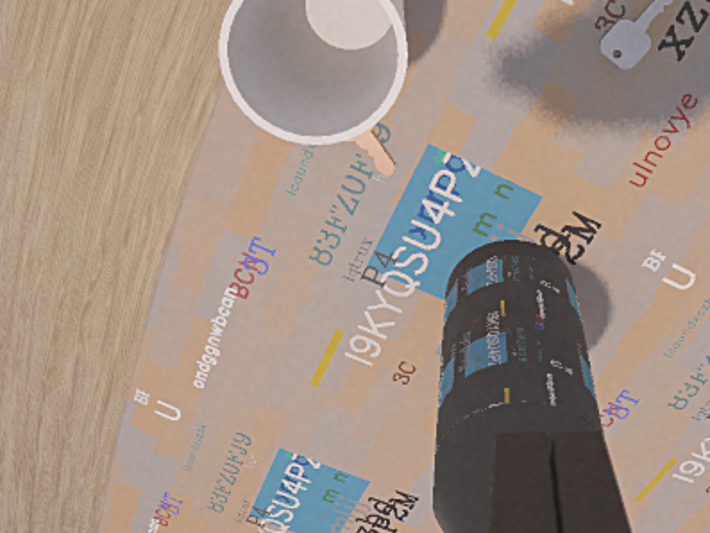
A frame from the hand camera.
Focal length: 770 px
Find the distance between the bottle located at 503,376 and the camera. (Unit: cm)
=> Roughly 28.3 cm.
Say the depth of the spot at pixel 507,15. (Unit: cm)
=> Roughly 31.6 cm.
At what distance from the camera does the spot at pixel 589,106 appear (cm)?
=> Roughly 33.1 cm.
